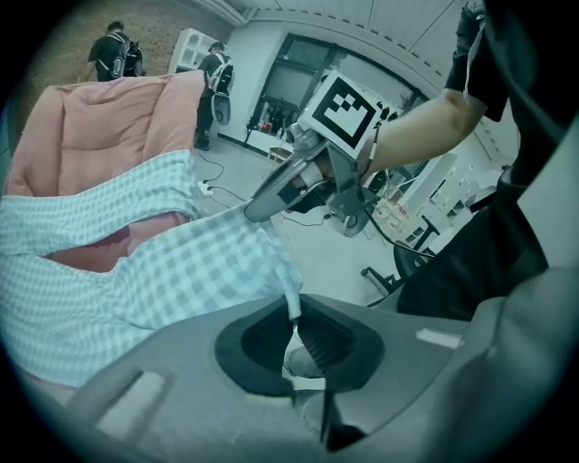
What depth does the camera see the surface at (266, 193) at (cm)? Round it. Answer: 15
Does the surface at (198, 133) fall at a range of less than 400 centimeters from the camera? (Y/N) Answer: Y.
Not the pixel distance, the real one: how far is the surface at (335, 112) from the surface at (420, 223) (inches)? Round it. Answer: 117
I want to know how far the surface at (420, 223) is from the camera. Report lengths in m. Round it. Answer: 1.99
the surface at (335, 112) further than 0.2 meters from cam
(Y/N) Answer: N.
